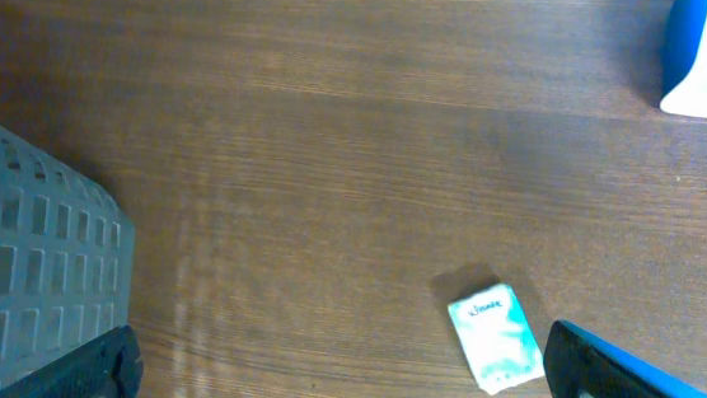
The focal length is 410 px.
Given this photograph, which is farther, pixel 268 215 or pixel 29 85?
pixel 29 85

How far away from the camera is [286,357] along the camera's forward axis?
368mm

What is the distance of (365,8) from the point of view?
44.1 centimetres

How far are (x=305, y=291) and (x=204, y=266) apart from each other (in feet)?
0.33

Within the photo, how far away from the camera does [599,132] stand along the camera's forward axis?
15.58 inches

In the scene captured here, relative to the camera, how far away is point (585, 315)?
36.1cm

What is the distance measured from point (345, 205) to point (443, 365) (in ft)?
0.55

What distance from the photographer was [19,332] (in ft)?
0.79

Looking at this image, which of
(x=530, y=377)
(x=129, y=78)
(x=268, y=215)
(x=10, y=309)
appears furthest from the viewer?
(x=129, y=78)

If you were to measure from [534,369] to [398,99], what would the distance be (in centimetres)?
27.0

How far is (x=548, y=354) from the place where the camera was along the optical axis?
0.313ft

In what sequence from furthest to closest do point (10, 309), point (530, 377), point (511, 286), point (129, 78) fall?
point (129, 78) > point (511, 286) > point (530, 377) > point (10, 309)

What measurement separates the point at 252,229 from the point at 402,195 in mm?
148

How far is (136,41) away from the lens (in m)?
0.45

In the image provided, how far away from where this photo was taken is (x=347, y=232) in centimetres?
39.0

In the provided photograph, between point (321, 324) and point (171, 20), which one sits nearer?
point (321, 324)

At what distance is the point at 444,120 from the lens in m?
0.41

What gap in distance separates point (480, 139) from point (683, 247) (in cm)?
20.2

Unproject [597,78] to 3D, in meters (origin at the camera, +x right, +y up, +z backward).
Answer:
(0.240, 0.119, -0.408)

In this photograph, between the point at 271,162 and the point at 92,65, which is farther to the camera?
the point at 92,65

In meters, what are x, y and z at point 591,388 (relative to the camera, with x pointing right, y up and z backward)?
(0.046, -0.036, -0.079)

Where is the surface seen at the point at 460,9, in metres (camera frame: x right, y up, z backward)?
(0.112, 0.198, -0.433)

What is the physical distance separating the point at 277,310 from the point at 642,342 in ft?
1.05
